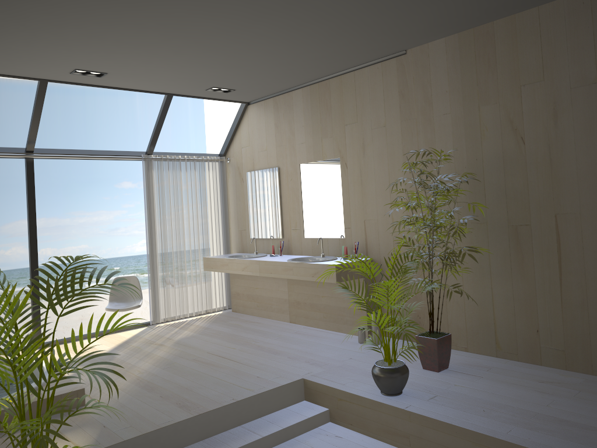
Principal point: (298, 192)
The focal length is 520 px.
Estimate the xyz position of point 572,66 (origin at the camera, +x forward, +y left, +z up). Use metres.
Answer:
(3.77, -2.00, 0.92)

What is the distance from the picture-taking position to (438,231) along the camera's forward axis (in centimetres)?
466

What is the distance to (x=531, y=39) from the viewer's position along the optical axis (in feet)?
13.1

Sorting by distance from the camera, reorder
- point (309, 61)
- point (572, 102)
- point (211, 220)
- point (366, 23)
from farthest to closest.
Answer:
point (211, 220) → point (309, 61) → point (366, 23) → point (572, 102)

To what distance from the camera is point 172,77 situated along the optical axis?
5.32 metres

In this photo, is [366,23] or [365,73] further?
[365,73]

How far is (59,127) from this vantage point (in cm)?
1534

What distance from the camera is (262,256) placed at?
6.18 m

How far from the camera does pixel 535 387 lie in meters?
3.55

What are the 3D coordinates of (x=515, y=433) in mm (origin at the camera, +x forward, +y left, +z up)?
(2873, -1206, -1339)

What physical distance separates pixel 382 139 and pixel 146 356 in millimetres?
3105

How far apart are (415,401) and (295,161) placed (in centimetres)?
329

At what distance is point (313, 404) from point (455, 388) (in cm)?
106

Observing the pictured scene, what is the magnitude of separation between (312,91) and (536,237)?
291cm

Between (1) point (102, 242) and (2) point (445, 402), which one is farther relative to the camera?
(1) point (102, 242)

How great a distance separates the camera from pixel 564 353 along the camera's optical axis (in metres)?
3.86

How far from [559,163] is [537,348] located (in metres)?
1.44

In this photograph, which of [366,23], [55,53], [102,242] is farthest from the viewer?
[102,242]

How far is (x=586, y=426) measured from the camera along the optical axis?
115 inches

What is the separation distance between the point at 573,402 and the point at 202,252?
4666 mm

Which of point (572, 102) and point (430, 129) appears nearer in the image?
point (572, 102)

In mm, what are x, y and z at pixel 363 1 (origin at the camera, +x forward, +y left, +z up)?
(3644, -459, 1352)

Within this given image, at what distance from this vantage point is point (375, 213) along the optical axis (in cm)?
520
